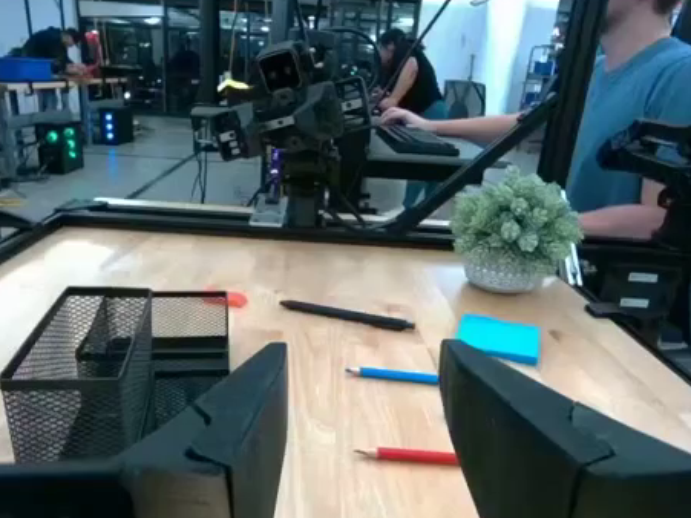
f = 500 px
Lining my fingers up with the blue pen at (370, 373) takes a sideways move of 3.3 centimeters right.
Measured from the fingertips, the smooth black pen at (370, 319) is 40.8 centimeters away.
In the gripper's forward direction, the gap from the tips to the blue pen at (370, 373) measures 27.4 centimeters.
